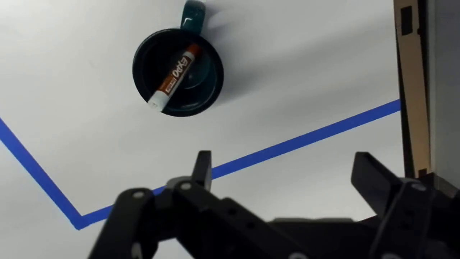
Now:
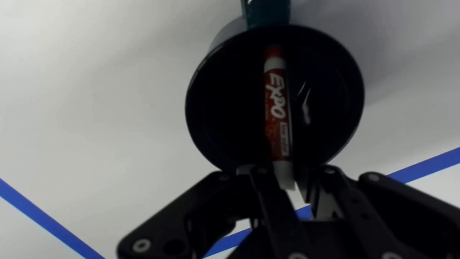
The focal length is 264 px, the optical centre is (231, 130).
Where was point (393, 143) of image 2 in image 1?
[280, 122]
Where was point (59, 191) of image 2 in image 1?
[45, 133]
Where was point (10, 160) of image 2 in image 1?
[14, 104]
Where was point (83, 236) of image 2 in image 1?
[54, 176]
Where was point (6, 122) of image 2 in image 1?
[21, 73]
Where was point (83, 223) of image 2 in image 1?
[57, 164]
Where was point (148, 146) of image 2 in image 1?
[122, 105]
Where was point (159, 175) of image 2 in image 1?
[125, 128]
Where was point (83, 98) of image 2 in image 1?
[83, 64]
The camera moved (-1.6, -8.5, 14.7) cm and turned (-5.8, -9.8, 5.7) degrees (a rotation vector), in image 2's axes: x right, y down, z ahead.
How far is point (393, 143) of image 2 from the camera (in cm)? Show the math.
In image 1: (280, 122)
Lens distortion: small
Without the rotation = (280, 122) rotated by (5.8, 9.8, -5.7) degrees = (327, 87)
Disparity in x = 327 - 393 = -66 px
Pixels from centre = 327 - 231 = 96 px
Depth = (focal length * move right - pixels from centre * move ahead) / disparity = (264 * (-1.6) - 96 * 14.7) / (-66) = (-422.4 - 1411.2) / (-66) = -1833.6 / (-66) = 27.8 cm
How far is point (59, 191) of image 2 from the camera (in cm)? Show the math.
In image 1: (45, 133)
Lens distortion: small
Without the rotation = (45, 133) rotated by (5.8, 9.8, -5.7) degrees = (106, 122)
Disparity in y = 122 - 191 = -69 px
Pixels from centre = 122 - 130 = -8 px
Depth = (focal length * move down - pixels from centre * move ahead) / disparity = (264 * (-8.5) - (-8) * 14.7) / (-69) = (-2244 - (-117.6)) / (-69) = -2126.4 / (-69) = 30.8 cm
